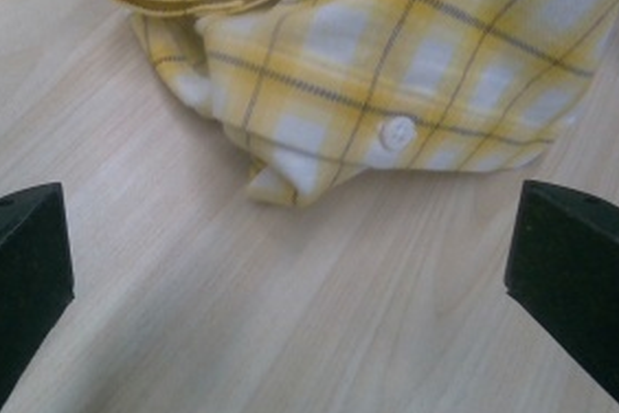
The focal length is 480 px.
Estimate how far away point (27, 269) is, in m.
0.08
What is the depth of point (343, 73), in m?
0.12
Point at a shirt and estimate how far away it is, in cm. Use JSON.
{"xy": [391, 27], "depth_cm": 11.8}
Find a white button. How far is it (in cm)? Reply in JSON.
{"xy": [396, 132], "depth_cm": 13.5}
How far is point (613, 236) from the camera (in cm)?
7.0
